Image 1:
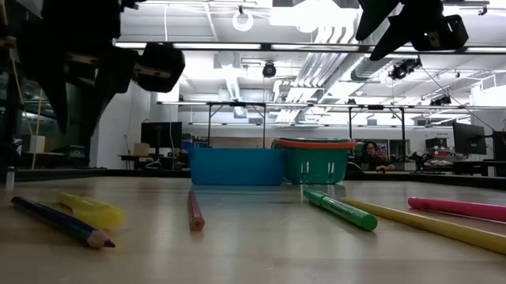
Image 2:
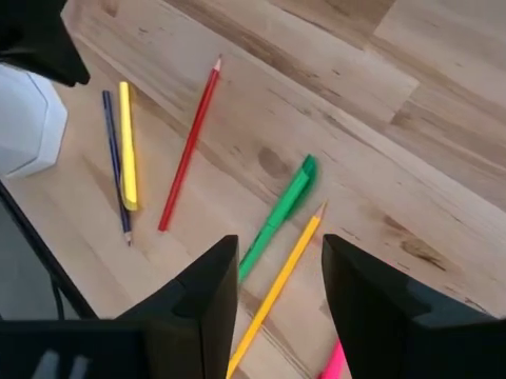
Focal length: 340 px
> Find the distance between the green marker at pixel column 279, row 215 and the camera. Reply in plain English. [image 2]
It's roughly 27.0 cm from the lens.
